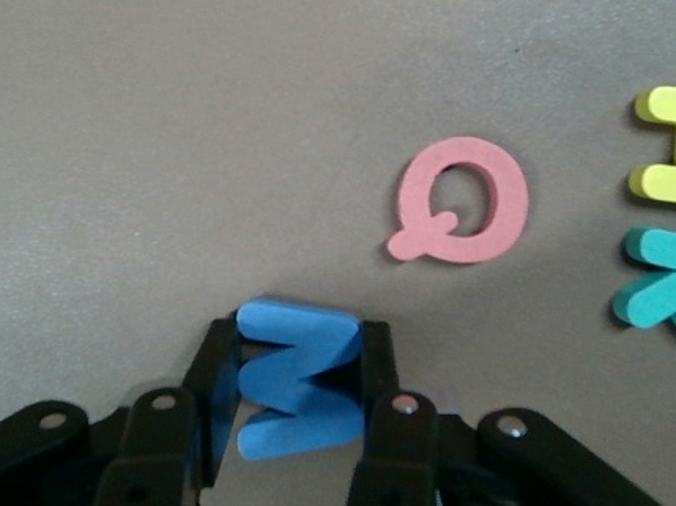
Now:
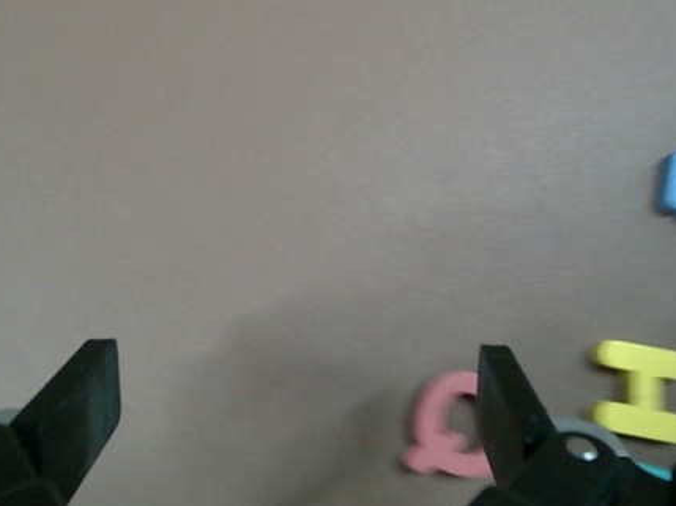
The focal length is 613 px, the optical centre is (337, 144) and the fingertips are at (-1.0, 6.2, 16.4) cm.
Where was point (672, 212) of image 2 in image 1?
out of view
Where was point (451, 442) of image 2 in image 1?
[443, 222]
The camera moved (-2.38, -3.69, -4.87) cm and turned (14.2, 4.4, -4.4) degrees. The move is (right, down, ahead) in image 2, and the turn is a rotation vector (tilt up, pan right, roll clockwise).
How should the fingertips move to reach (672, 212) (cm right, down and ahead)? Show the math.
Match in image 1: out of view, so can't triangulate
Depth by eye ≈ 23.2 cm
Right of the camera = (x − centre x) × depth / focal length = (672 − 337) × 23.2 / 613 = 12.7 cm
Down from the camera = (y − centre y) × depth / focal length = (212 − 144) × 23.2 / 613 = 2.6 cm
Offset = (right, down, depth) − fingertips = (12.7, 2.6, 23.2) − (-1.0, 6.2, 16.4) = (13.7, -3.6, 6.8) cm
Between the fingers? no
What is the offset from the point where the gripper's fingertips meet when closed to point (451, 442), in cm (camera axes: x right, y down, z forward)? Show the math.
Match in image 1: (443, 222)
Lens distortion: small
Corrected for the turn = (443, 222) rotated by (-14.2, -4.4, 4.4) degrees = (388, 390)
Disparity in x = 388 − 451 = -63 px
Pixels from centre = 388 − 337 = 51 px
Depth = (focal length × move right − pixels from centre × move ahead) / disparity = (613 × (-2.38) − 51 × (-4.87)) / (-63) = (-1458.94 − (-248.37)) / (-63) = -1210.57 / (-63) = 19.2 cm
Right of the camera = (x − centre x) × depth / focal length = (451 − 337) × 19.2 / 613 = 3.6 cm
Down from the camera = (y − centre y) × depth / focal length = (442 − 144) × 19.2 / 613 = 9.3 cm
Offset = (right, down, depth) − fingertips = (3.6, 9.3, 19.2) − (-1.0, 6.2, 16.4) = (4.6, 3.1, 2.8) cm
Between the fingers? no
